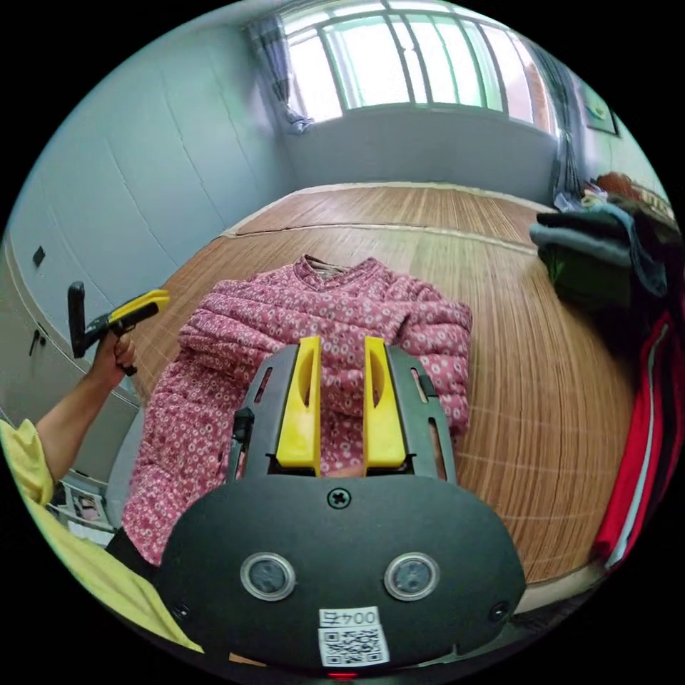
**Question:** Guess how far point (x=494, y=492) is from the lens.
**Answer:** 6.6 inches.

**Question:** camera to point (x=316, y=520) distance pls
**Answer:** 1.5 inches.

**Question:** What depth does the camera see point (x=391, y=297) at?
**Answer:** 13.4 inches.

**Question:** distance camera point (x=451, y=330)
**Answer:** 9.6 inches.

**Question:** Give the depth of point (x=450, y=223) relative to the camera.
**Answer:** 20.9 inches.

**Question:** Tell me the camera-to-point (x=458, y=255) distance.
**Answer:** 17.0 inches.

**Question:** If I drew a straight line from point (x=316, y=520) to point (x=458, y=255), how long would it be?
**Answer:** 22.6 inches.

